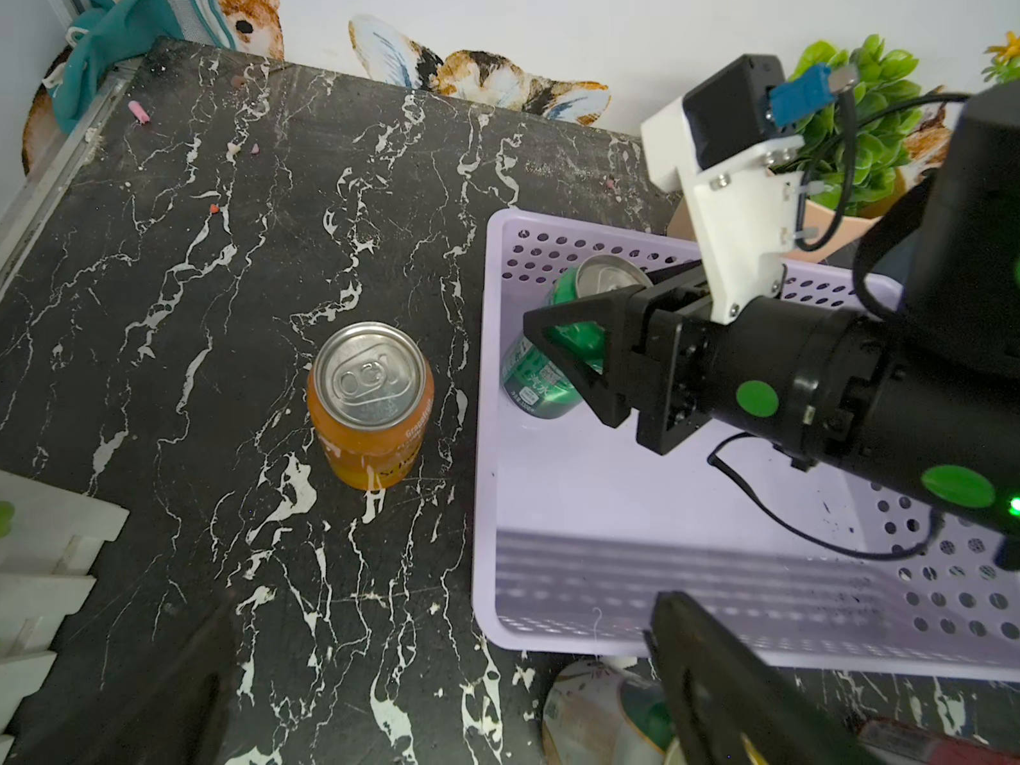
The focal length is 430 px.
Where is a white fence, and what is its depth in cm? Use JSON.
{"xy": [45, 519], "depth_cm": 21.5}
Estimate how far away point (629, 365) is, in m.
0.195
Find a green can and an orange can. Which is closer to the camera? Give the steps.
Green can: at (543, 386), depth ≈ 28.9 cm
Orange can: at (371, 404), depth ≈ 20.2 cm
Depths: 20.2 < 28.9
Answer: orange can
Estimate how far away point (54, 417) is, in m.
0.286
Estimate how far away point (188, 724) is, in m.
0.074
